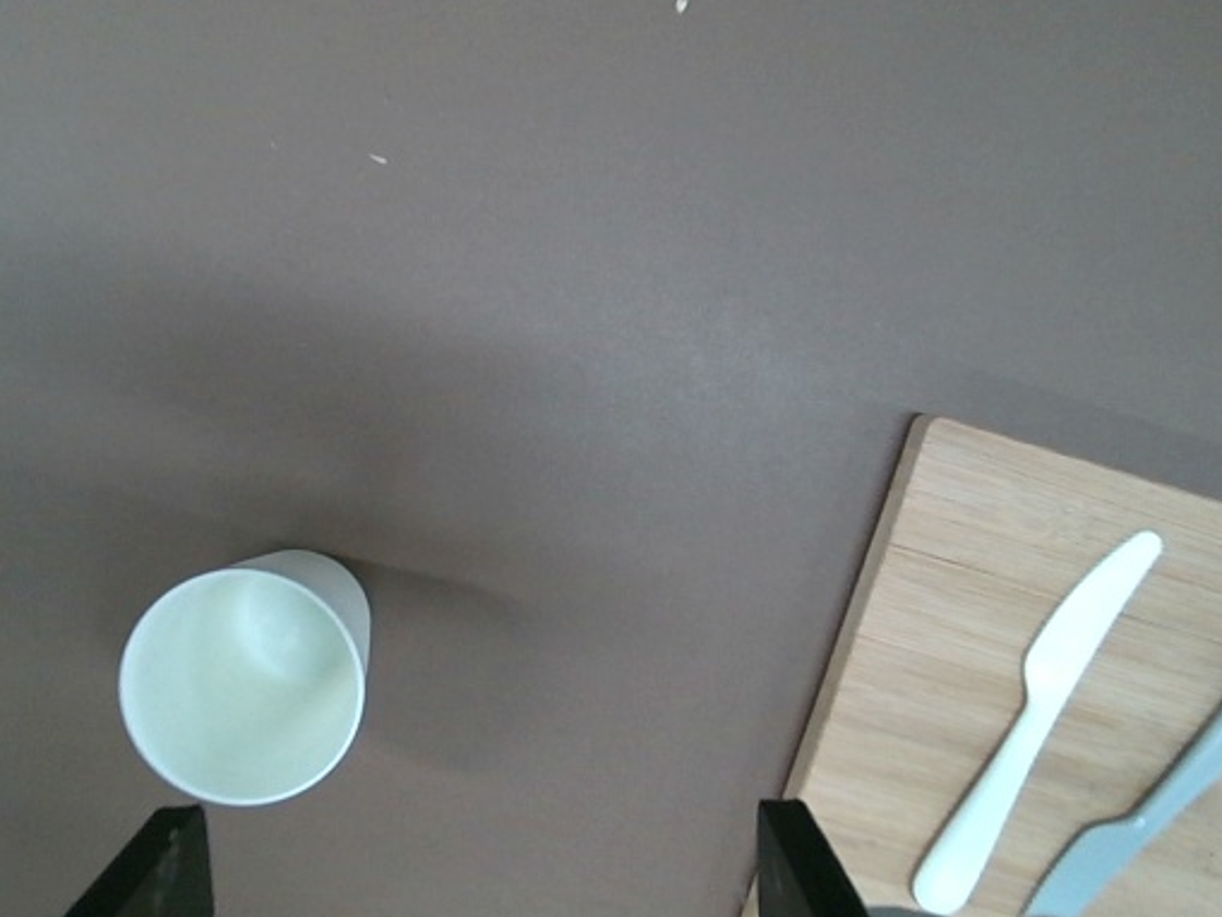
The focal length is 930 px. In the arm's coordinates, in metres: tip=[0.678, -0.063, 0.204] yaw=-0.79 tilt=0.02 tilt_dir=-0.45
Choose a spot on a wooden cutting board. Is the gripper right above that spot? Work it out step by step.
Wooden cutting board: pixel (995, 522)
Spot straight below the gripper: (501, 573)
Error right in the image ~ 0.189 m
Error up in the image ~ 0.018 m
Image right, in the arm's axes = (cos(yaw), sin(yaw)) = (cos(-0.79), sin(-0.79)) = (0.704, -0.710)
Image up, in the arm's axes = (-sin(yaw), cos(yaw)) = (0.710, 0.704)
Move = error right * image right + error up * image up = 0.189 * (0.704, -0.710) + 0.018 * (0.710, 0.704) = (0.146, -0.122) m
New position = tip + move = (0.678, -0.063) + (0.146, -0.122) = (0.824, -0.185) m
Distance to move = sqrt(0.146**2 + (-0.122)**2) = 0.190 m
Lined up (within 0.02 m)? 0.190 >= 0.02, so no
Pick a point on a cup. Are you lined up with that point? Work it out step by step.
Cup: pixel (246, 663)
Spot straight below the gripper: (501, 573)
Error right in the image ~ -0.100 m
Error up in the image ~ -0.033 m
Image right, in the arm's axes = (cos(yaw), sin(yaw)) = (cos(-0.79), sin(-0.79)) = (0.704, -0.710)
Image up, in the arm's axes = (-sin(yaw), cos(yaw)) = (0.710, 0.704)
Move = error right * image right + error up * image up = -0.100 * (0.704, -0.710) + (-0.033) * (0.710, 0.704) = (-0.094, 0.048) m
New position = tip + move = (0.678, -0.063) + (-0.094, 0.048) = (0.584, -0.015) m
Distance to move = sqrt((-0.094)**2 + 0.048**2) = 0.106 m
Lined up (within 0.02 m)? 0.106 >= 0.02, so no
